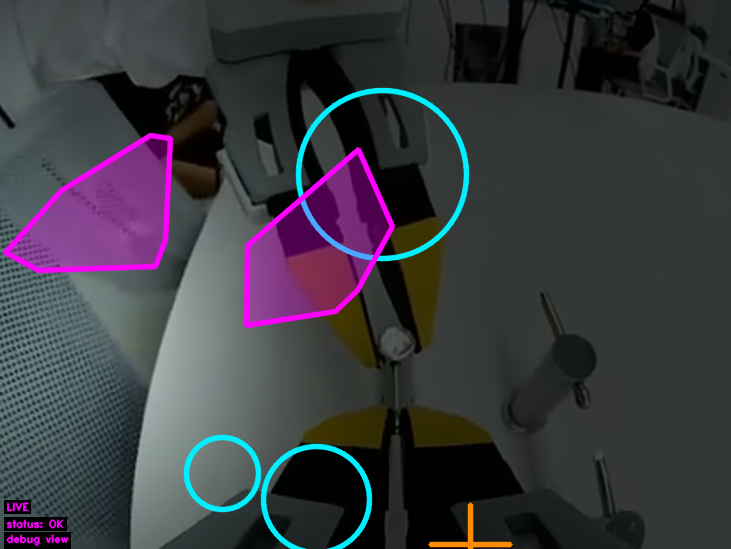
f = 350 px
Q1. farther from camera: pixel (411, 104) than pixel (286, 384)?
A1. no

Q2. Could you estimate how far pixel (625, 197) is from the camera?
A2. 262 millimeters

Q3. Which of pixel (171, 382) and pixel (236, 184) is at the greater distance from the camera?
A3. pixel (171, 382)

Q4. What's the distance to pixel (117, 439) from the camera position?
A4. 166 millimeters

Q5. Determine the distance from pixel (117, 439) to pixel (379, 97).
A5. 244 millimeters

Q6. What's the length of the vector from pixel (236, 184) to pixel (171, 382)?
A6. 138 millimeters

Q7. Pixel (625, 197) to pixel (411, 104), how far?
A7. 262 millimeters

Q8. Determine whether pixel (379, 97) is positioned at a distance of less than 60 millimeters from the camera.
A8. no

